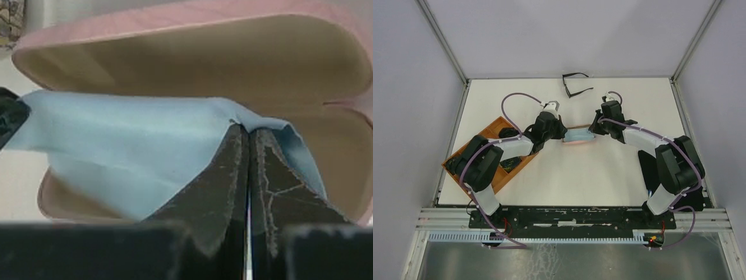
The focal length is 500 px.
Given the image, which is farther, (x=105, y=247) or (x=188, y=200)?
(x=188, y=200)

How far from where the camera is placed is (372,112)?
19.3cm

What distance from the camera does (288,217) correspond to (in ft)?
0.266

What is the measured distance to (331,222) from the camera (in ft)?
0.262

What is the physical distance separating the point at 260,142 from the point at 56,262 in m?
0.092

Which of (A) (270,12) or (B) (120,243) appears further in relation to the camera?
(A) (270,12)

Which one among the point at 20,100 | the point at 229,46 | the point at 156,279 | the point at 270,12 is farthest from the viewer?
the point at 20,100

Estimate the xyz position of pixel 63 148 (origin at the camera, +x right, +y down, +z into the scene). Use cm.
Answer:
(-4.8, 0.3, 20.8)

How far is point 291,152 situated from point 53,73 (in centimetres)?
13.0

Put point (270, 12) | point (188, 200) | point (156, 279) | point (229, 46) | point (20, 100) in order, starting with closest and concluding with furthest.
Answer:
point (156, 279) < point (188, 200) < point (270, 12) < point (229, 46) < point (20, 100)

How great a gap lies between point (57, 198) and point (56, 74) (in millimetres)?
56

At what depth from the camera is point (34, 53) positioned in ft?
0.714

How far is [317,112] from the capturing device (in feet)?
0.643

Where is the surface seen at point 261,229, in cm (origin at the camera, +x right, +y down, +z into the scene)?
(1.1, 1.3, 7.6)

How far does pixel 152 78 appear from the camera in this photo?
0.220 metres

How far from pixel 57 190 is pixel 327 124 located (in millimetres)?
125

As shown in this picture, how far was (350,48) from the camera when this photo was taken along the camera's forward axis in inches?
6.19

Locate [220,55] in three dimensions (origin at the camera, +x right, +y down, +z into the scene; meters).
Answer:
(0.013, -0.032, 0.186)

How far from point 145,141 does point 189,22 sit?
0.146 ft

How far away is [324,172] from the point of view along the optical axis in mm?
181

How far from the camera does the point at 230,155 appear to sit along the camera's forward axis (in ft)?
0.380

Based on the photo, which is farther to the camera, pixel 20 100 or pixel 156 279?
pixel 20 100
